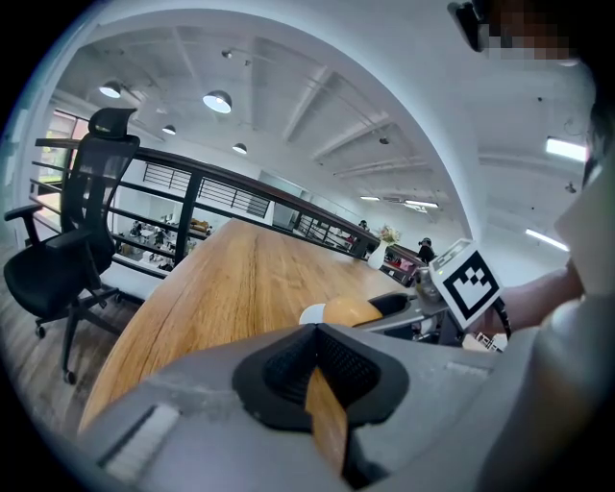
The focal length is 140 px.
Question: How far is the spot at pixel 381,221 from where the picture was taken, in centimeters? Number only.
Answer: 543.4

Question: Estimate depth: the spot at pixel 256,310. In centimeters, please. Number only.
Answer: 19.6

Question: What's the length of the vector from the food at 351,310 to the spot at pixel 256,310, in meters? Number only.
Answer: 0.135

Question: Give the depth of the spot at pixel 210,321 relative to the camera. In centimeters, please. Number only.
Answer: 14.3

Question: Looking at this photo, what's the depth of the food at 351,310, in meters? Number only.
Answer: 0.177

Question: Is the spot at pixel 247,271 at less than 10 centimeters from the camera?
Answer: nope

